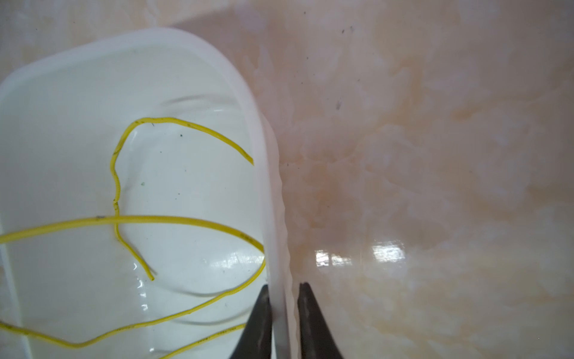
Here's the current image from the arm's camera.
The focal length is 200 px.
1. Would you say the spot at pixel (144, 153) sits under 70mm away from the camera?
no
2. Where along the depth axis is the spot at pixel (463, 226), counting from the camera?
It's roughly 121mm from the lens.
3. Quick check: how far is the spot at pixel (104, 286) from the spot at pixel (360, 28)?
approx 251mm
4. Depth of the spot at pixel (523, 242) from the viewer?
115mm from the camera.
